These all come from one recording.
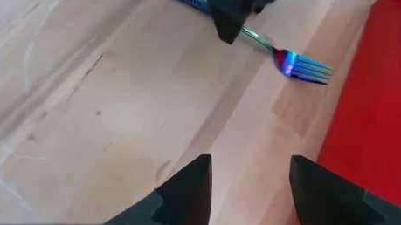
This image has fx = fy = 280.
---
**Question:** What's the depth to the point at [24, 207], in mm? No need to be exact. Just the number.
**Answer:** 178

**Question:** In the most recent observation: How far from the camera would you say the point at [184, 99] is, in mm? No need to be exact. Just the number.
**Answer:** 221

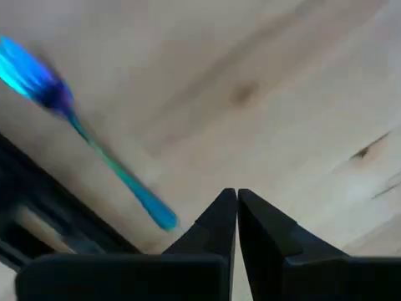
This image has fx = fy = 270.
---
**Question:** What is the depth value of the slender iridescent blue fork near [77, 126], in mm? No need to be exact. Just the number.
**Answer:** 207

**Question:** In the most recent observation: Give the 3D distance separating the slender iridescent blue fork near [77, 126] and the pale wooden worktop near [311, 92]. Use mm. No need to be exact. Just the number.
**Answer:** 183

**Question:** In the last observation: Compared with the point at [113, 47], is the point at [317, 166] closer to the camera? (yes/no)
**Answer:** no

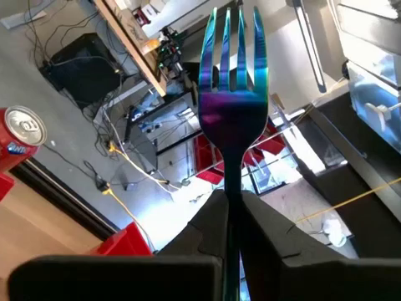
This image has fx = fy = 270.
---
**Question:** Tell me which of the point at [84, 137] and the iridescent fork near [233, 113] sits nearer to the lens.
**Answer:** iridescent fork near [233, 113]

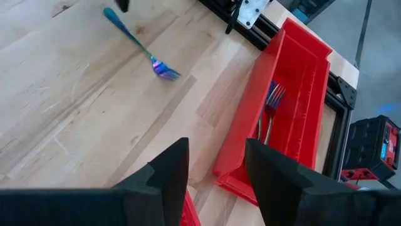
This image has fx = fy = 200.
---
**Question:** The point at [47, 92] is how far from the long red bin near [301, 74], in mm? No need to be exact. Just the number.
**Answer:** 434

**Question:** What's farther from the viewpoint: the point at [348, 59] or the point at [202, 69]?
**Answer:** point at [348, 59]

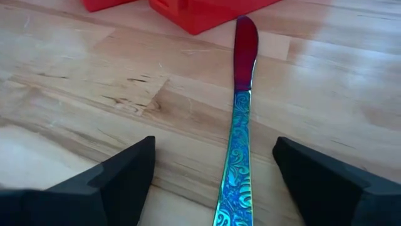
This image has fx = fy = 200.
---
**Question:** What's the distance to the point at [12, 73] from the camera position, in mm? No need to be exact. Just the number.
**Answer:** 150

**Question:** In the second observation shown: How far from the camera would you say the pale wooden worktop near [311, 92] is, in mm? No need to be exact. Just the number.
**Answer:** 212

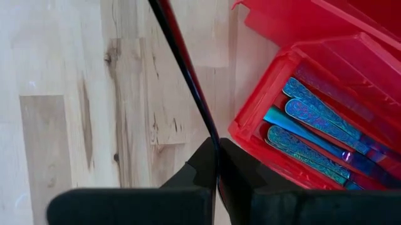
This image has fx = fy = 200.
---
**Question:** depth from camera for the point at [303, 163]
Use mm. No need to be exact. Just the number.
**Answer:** 234

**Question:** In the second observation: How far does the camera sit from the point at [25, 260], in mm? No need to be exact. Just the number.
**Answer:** 233

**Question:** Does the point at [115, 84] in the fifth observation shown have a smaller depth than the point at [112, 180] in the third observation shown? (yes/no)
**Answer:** yes

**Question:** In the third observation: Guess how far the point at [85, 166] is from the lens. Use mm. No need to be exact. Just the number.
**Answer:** 2113

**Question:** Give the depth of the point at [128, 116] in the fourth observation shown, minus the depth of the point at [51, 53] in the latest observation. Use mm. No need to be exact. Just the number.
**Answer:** 95

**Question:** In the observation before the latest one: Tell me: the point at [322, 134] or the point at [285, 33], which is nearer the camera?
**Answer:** point at [322, 134]

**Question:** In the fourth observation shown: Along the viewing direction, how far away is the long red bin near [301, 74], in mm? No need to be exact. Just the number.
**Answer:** 406

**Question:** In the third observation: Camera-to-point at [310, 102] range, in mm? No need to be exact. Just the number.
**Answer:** 4018

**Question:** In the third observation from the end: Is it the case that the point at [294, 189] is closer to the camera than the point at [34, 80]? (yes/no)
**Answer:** yes

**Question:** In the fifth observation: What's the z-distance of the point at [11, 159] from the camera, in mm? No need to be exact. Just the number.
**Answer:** 107

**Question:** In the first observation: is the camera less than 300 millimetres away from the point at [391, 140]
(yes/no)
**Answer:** yes

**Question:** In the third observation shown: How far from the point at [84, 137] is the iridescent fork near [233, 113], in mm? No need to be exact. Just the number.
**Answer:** 2374

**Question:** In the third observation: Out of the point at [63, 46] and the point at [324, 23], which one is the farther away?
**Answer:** point at [324, 23]

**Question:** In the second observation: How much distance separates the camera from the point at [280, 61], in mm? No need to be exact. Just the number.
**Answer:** 200

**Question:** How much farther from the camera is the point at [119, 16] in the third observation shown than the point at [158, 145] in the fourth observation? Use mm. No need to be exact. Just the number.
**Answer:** 1891

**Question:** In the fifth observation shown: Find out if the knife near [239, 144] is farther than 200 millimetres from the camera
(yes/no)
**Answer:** no

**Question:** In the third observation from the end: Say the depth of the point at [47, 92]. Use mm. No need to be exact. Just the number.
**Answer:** 274

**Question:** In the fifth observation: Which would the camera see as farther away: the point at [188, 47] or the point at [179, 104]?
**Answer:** point at [188, 47]

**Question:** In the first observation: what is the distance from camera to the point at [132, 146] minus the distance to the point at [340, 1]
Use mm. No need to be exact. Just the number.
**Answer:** -90

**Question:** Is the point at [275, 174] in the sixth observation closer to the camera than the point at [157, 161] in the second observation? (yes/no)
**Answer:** yes

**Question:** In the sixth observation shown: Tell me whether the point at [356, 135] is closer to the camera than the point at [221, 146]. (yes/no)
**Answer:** no

